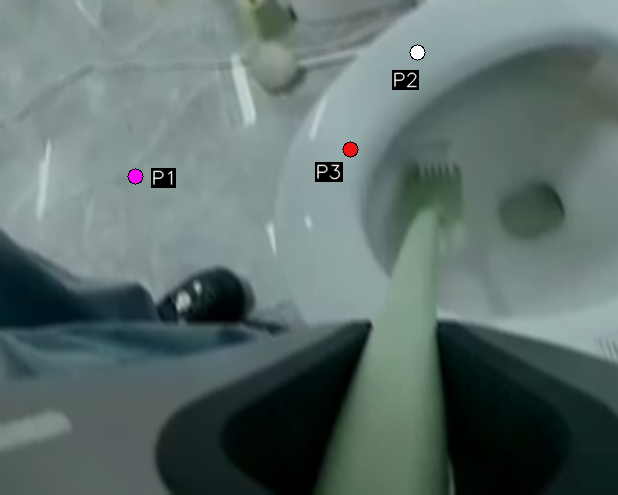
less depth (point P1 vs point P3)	point P3
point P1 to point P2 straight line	727 mm
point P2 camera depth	207 mm
